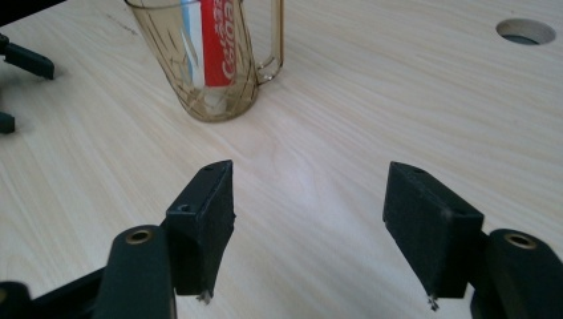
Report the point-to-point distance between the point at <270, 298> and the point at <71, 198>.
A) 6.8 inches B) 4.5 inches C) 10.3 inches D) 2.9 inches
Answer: A
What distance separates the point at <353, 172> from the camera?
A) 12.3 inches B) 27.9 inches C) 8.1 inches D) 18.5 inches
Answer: C
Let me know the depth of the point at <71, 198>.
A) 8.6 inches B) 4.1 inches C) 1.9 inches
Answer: A
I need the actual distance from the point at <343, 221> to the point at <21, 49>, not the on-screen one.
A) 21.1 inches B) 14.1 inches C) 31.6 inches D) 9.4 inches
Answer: B
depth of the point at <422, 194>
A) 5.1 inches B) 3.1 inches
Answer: B
